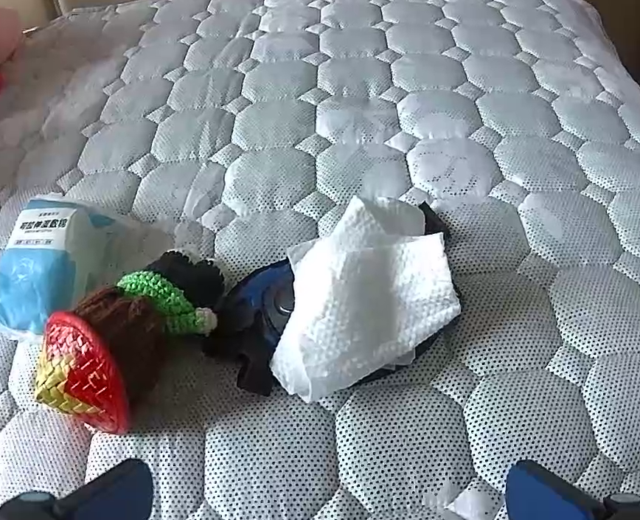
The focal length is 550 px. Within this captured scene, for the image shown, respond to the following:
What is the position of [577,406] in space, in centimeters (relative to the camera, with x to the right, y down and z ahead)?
(14.4, 7.8, 27.5)

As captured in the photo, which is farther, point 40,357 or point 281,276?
point 281,276

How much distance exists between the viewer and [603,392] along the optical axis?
10.92 inches

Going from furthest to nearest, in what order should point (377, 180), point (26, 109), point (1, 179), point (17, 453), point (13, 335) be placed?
point (26, 109) > point (1, 179) > point (377, 180) > point (13, 335) > point (17, 453)

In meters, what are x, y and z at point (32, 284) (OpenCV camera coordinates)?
(-0.179, 0.010, 0.310)

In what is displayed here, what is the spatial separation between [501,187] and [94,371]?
0.30m

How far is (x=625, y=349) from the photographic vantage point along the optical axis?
0.960 ft

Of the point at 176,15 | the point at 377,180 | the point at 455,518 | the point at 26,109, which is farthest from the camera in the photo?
the point at 176,15

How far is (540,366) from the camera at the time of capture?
29.4 cm

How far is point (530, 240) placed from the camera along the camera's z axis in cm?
35.3

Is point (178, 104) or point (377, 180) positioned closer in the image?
point (377, 180)

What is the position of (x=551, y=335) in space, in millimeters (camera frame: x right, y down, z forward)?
(138, 42, 306)

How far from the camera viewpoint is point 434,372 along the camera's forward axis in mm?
299

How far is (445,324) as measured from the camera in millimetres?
288

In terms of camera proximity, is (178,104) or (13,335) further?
(178,104)

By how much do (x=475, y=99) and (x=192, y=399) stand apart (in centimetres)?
34.9

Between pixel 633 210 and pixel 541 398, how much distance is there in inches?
7.09

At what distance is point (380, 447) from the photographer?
0.27m

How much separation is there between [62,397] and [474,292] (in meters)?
0.24

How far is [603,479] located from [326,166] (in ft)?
0.95

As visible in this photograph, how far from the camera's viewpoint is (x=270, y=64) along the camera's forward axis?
0.52 metres

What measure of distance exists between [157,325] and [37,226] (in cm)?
13.1

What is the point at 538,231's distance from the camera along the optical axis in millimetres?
356
